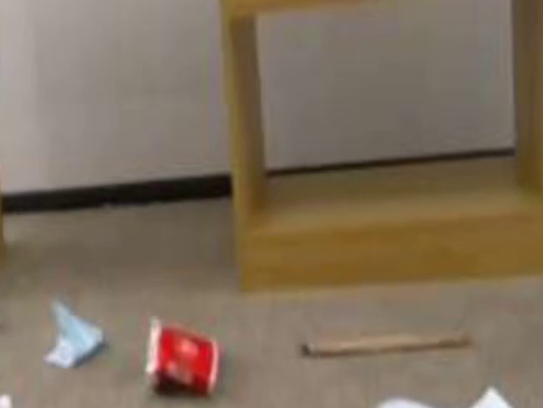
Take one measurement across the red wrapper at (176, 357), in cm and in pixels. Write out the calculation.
Actual size ≈ 11.1 cm
Opposite edges: (147, 354), (220, 362)
Apparent size = √((220 - 147)² + (362 - 354)²) = 73 px
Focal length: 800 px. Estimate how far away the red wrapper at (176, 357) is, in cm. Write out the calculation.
Depth = focal length × actual size / apparent size = 800 × 11.1 / 73 = 121.6 cm
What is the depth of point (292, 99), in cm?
207.6
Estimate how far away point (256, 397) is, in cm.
113.8
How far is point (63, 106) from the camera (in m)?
2.210
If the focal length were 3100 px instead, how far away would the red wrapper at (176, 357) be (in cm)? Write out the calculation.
Depth = focal length × actual size / apparent size = 3100 × 11.1 / 73 = 471.4 cm
